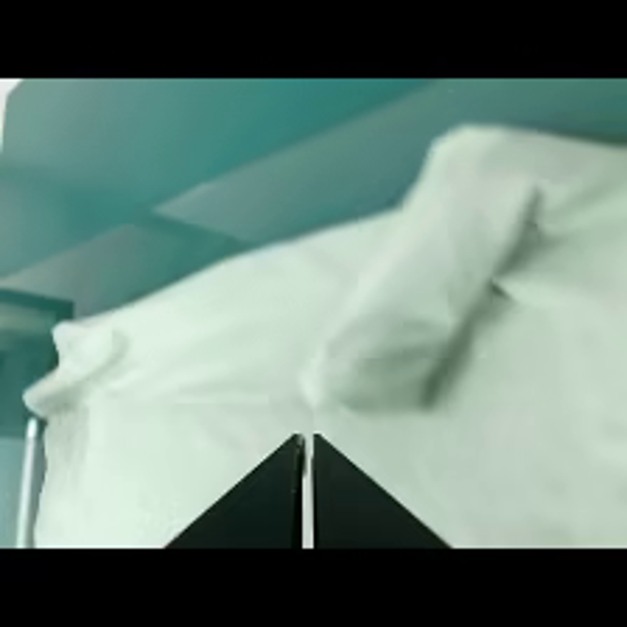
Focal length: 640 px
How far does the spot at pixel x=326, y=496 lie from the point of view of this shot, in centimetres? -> 13.0 centimeters.
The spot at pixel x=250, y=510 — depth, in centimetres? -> 12.0 centimeters.
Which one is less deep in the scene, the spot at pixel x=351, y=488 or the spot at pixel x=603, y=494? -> The spot at pixel x=351, y=488.
